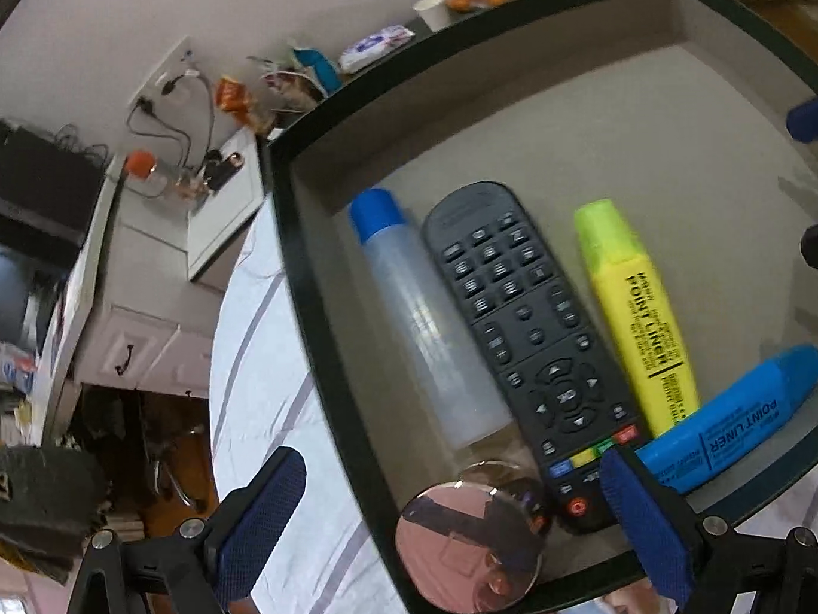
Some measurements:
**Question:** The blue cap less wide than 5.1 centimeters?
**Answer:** Yes.

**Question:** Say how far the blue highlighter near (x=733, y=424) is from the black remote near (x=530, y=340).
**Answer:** Around 8.2 centimeters.

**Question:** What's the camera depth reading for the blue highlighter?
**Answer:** Around 9.6 centimeters.

